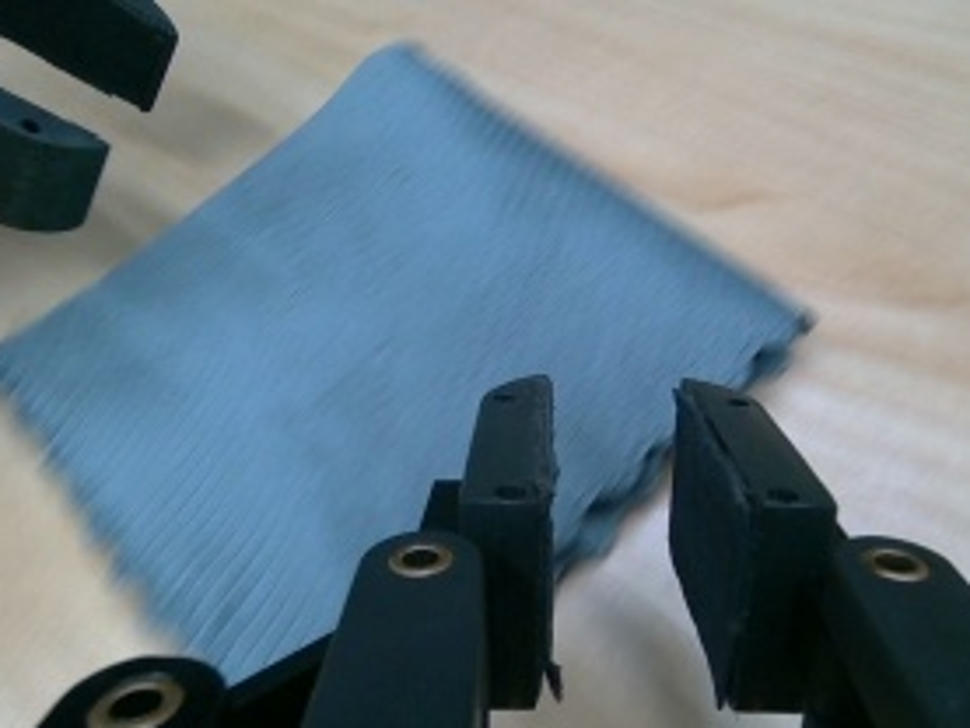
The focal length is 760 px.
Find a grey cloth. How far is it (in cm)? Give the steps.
Position in the image: (414, 264)
Edge pixels: (132, 576), (626, 196)
Span in the image = √((626 − 132)² + (576 − 196)²) = 623 px
True span ≈ 12.7 cm
Depth = focal length × true span / span in the image = 760 × 12.7 / 623 = 15.5 cm
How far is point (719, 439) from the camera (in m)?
0.08
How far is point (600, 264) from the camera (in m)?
0.16
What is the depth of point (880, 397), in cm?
14.3
